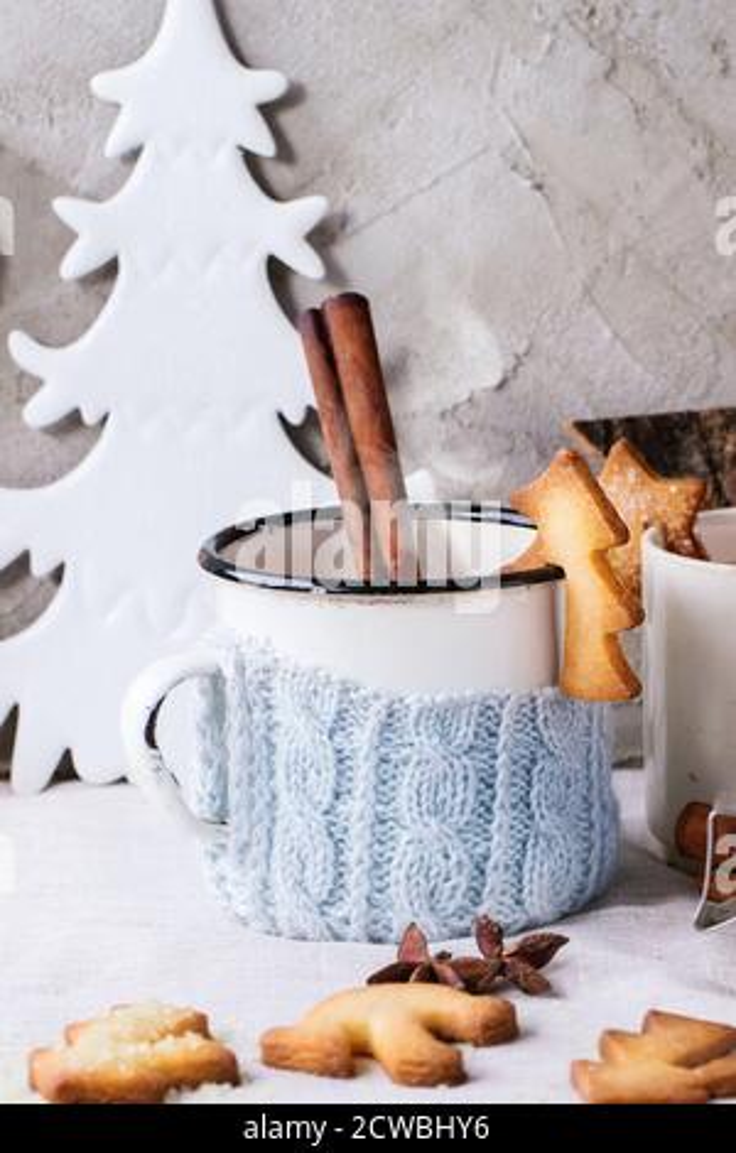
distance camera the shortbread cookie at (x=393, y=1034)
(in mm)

572

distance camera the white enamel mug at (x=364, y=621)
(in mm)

622

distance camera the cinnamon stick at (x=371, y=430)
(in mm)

656

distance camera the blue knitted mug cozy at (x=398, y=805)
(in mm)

623

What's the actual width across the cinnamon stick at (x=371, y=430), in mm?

9

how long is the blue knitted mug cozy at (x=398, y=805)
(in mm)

89

